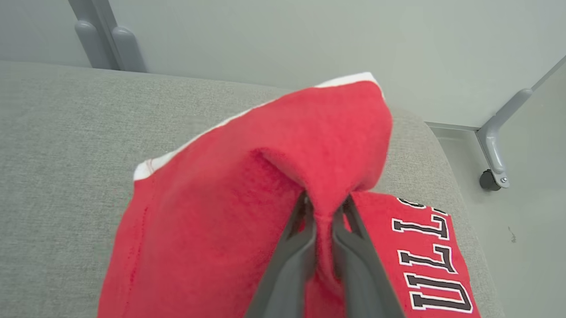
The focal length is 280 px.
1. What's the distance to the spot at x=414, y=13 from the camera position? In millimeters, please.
517
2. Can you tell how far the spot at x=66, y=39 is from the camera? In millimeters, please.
596
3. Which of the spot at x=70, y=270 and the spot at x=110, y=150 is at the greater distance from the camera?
spot at x=110, y=150
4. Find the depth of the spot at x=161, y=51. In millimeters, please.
610
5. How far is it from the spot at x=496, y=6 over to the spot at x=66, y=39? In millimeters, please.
833
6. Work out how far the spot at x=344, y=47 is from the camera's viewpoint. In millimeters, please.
584
